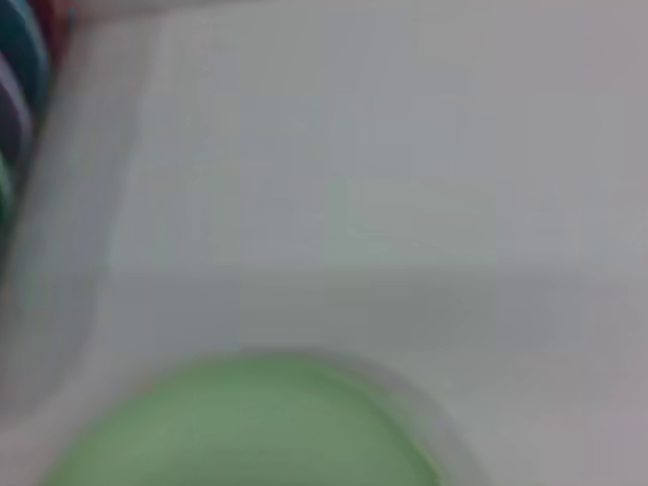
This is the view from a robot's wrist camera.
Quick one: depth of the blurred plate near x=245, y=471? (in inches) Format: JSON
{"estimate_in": 12.4}

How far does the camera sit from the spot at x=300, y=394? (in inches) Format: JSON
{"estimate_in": 12.5}

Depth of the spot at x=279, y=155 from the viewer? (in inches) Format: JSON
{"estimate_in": 14.7}

